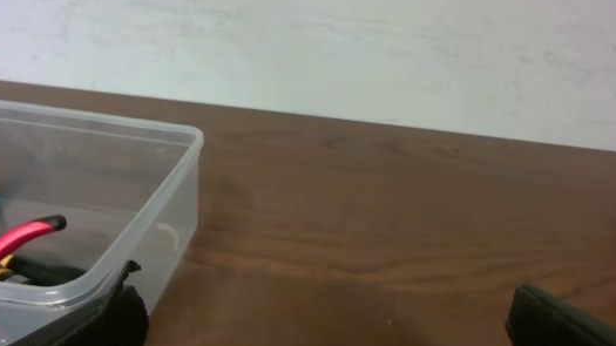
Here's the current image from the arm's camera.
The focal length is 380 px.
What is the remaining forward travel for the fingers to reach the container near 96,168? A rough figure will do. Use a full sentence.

Measured along the approach axis, the fingertips are short of the container near 96,168 by 24 cm.

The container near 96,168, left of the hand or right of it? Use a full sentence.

Relative to the end effector, the container near 96,168 falls on the left.

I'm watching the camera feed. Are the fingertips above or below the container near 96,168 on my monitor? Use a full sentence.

The fingertips appear below the container near 96,168 in the camera image.

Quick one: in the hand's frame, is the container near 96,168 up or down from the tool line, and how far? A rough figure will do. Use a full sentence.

In gripper coordinates, the vertical correction needed to align with the container near 96,168 is 6 cm down.

